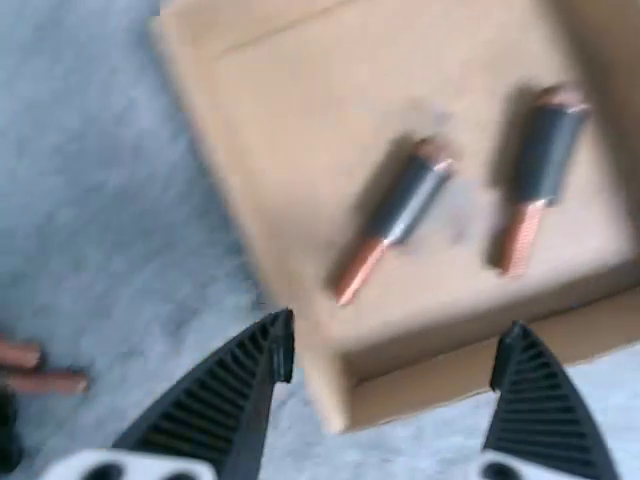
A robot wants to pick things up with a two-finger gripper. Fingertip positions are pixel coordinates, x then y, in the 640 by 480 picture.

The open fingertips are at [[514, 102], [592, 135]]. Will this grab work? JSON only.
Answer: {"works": true}

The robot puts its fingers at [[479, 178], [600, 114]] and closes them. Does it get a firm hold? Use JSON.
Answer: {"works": true}

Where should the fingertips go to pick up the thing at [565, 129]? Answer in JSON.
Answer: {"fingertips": [[483, 172], [581, 196]]}

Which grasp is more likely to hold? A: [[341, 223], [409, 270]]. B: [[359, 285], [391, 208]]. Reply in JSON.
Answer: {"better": "A", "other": "too_narrow"}

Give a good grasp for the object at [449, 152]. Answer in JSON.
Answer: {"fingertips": [[347, 199], [432, 252]]}

